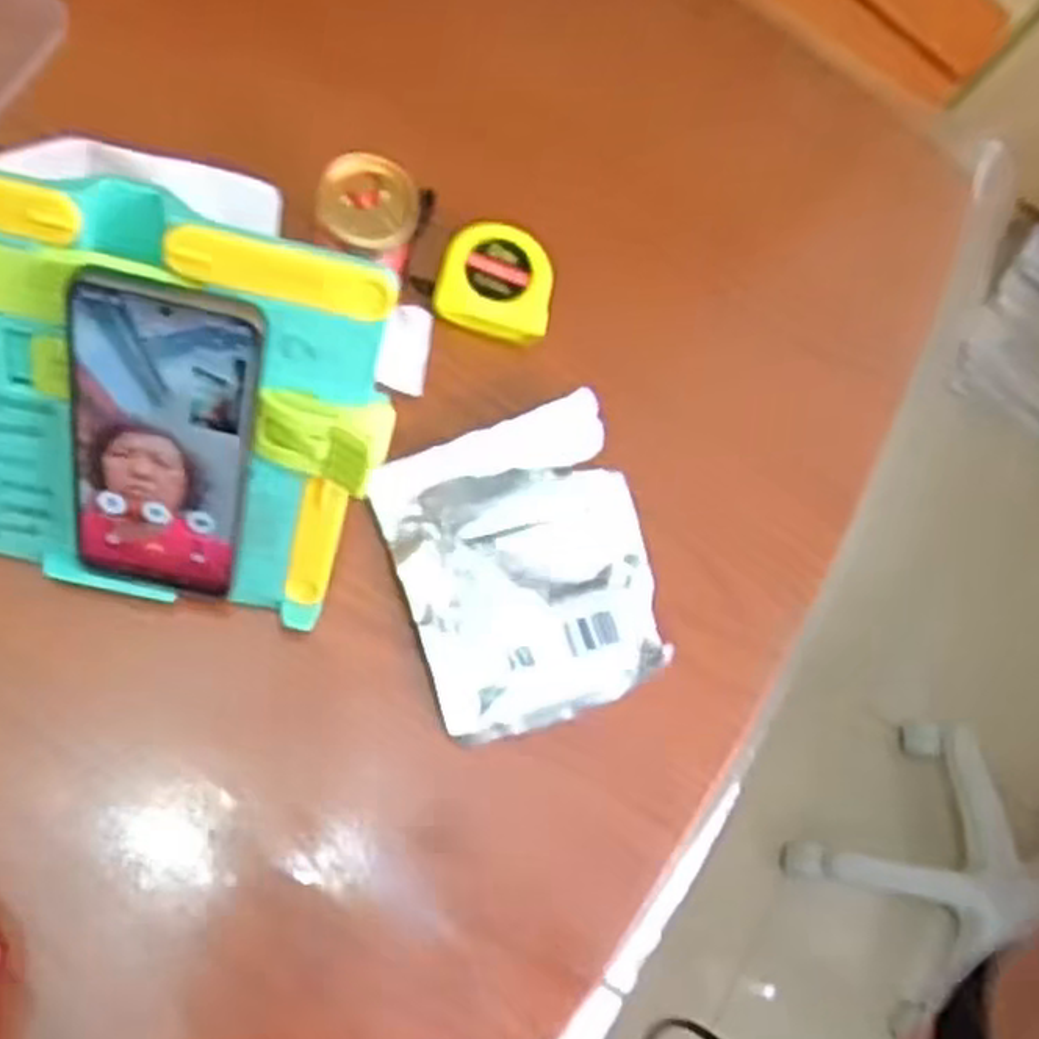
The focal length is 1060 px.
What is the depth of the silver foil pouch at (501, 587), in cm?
57.2
